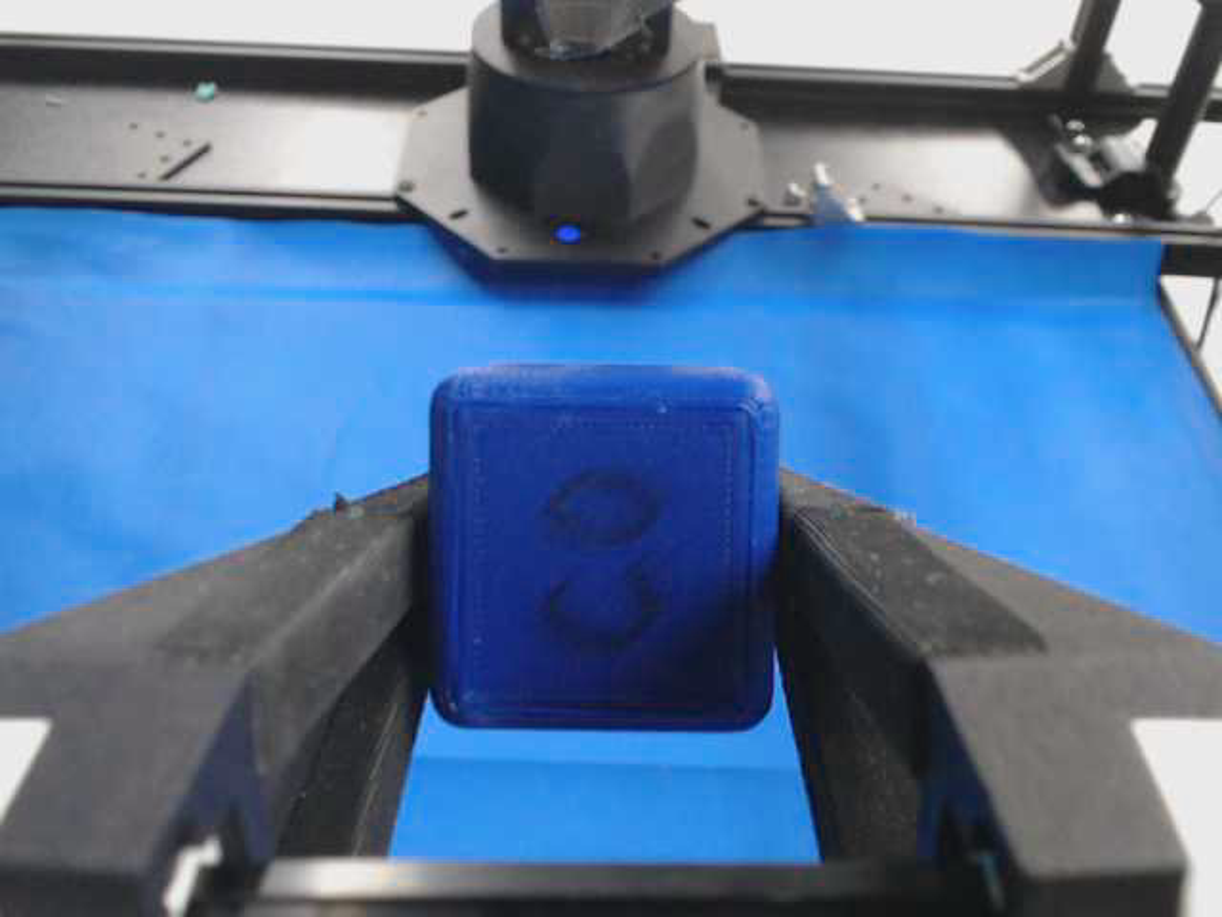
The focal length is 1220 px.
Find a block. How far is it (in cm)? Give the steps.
Position in the image: (602, 575)
Opposite edges: (603, 365), (603, 728)
Size in pixels = 728 - 365 = 363 px
Real size ~ 4.1 cm
Distance from the camera = focal length * real size / size in pixels = 1220 * 4.1 / 363 = 13.8 cm
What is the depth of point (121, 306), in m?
0.611
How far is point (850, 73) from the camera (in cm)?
79.5
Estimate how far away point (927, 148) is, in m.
0.759
